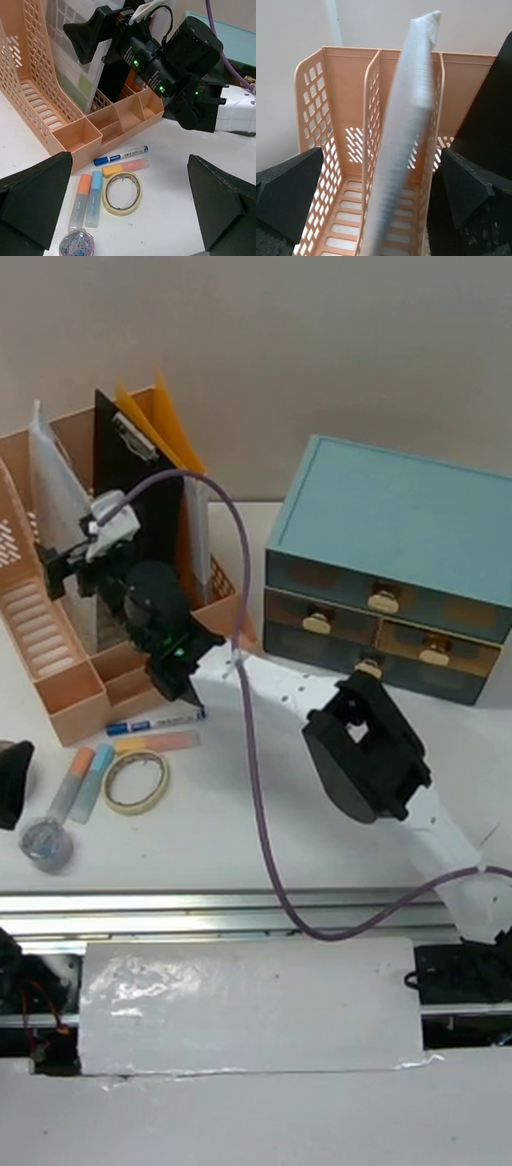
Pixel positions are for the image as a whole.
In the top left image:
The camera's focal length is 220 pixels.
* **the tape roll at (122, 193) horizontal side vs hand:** left
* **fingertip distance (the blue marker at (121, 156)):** 37.6cm
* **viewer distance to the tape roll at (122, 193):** 47.6cm
